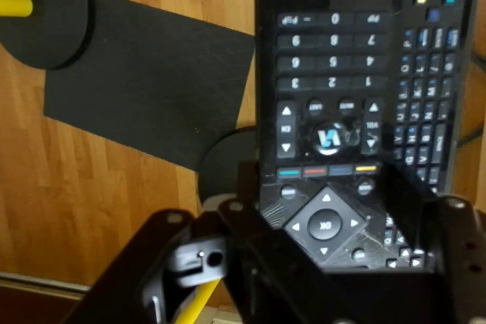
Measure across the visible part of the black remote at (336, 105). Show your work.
Actual size: about 8.3 cm
Edges: (257, 105), (461, 105)
Size in pixels = 461 - 257 = 204 px
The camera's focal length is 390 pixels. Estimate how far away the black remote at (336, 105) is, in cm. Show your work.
Distance = focal length * actual size / size in pixels = 390 * 8.3 / 204 = 15.9 cm
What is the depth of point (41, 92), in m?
1.251
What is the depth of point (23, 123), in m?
1.311
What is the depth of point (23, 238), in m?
1.463
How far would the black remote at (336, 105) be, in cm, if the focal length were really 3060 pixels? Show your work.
Distance = focal length * actual size / size in pixels = 3060 * 8.3 / 204 = 124.5 cm
